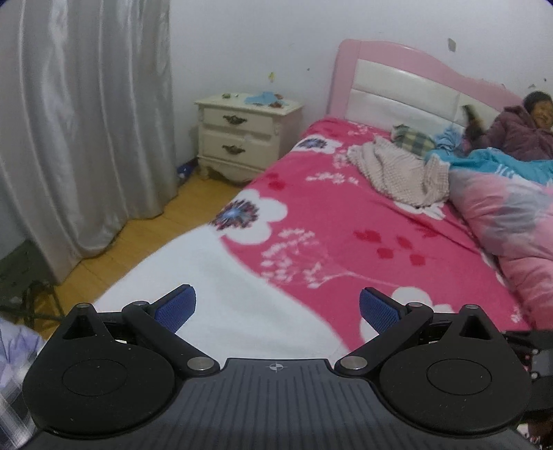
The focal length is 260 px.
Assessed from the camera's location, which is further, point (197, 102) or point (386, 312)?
point (197, 102)

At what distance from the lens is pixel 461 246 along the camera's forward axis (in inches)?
24.11

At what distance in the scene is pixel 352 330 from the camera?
400 mm

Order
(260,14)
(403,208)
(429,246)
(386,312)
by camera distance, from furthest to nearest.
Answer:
(260,14), (403,208), (429,246), (386,312)

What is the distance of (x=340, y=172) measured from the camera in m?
0.850

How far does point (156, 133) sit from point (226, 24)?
803 mm

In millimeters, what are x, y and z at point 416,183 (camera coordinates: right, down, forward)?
(481, -165, 805)

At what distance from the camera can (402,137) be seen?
1121mm

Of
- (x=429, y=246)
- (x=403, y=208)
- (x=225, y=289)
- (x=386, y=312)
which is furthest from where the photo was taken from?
(x=403, y=208)

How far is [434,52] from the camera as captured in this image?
0.981m

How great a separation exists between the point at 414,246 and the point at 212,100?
128.8 centimetres

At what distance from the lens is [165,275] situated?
257 millimetres

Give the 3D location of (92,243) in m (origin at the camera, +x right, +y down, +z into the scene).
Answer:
(-0.882, 0.060, 1.009)

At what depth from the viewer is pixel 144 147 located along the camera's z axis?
112.1cm

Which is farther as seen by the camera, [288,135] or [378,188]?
[288,135]

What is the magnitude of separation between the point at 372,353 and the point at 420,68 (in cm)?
153.0

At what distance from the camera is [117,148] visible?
1016 mm

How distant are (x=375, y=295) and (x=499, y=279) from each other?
69.4 cm

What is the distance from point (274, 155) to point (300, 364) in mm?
1351

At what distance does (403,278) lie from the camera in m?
0.508

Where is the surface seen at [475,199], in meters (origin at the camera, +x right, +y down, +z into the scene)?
(0.585, -0.094, 0.609)

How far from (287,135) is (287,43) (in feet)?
1.999

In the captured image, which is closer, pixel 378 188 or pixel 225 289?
pixel 225 289
